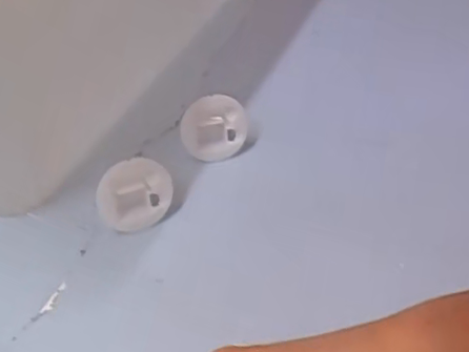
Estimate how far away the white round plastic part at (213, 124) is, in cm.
30.7
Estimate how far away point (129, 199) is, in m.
0.270
